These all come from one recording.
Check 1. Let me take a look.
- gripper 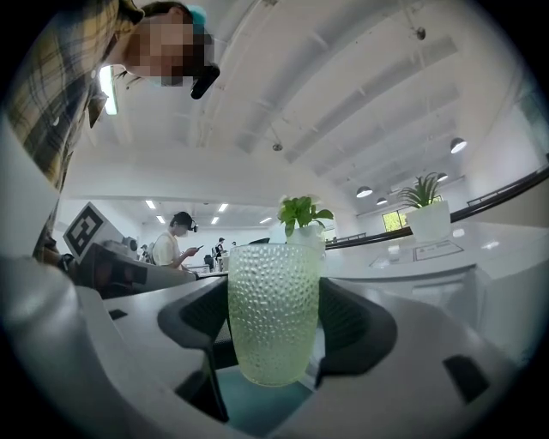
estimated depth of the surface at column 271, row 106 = 6.9 feet
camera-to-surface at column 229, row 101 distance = 6.0 feet
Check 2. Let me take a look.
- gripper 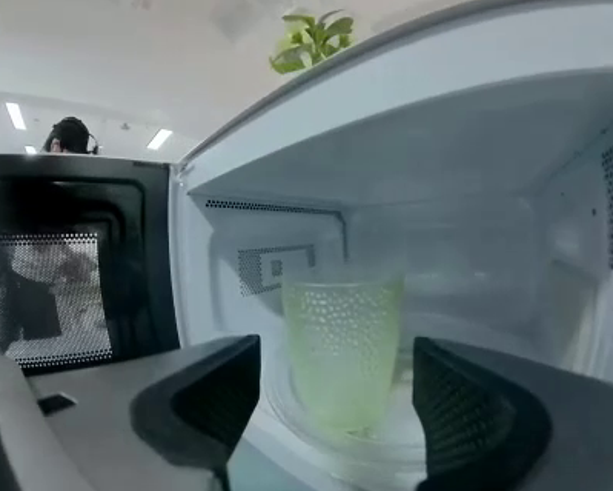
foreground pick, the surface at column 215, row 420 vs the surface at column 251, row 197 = The surface at column 215, row 420
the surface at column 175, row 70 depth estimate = 6.9 feet
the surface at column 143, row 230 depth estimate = 0.6 feet
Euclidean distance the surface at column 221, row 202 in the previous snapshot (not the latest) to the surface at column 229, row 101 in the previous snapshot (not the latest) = 6.8 feet
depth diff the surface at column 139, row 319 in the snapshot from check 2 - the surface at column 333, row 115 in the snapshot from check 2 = 0.3 feet
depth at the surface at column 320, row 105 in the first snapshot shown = 7.1 feet
